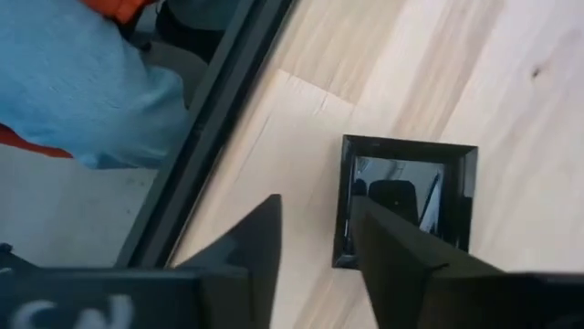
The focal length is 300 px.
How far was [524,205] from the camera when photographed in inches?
6.06

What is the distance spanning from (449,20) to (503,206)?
0.104 m

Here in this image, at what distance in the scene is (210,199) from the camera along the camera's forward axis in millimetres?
164

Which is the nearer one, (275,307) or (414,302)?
(414,302)

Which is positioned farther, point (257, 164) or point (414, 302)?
point (257, 164)

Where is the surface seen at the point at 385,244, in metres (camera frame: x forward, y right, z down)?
(0.081, 0.026, 0.021)

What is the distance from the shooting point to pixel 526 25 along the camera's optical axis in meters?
0.157

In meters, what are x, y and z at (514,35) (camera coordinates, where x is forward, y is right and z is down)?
(0.157, 0.120, -0.070)

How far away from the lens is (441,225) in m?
0.140

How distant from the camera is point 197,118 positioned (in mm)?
163

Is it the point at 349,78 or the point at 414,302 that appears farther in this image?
the point at 349,78

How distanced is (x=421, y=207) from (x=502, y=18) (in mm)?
113

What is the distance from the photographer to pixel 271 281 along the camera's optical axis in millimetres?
83

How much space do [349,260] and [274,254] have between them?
0.069 m

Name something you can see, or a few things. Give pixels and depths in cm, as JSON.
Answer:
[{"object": "square plate", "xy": [407, 197], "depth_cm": 14.2}]

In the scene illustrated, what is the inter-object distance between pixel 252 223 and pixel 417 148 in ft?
0.311

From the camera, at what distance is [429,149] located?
0.456 ft

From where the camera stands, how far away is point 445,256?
0.206 ft
